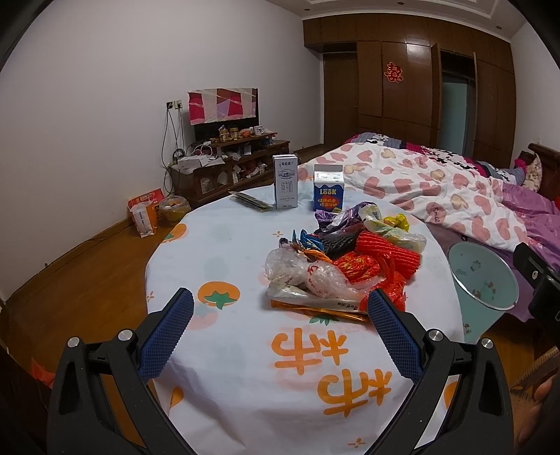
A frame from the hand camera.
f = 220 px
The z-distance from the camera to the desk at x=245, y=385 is 17.9 cm.
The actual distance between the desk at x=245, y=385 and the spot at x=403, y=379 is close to 17.1 cm.
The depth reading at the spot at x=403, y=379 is 16.4 cm.
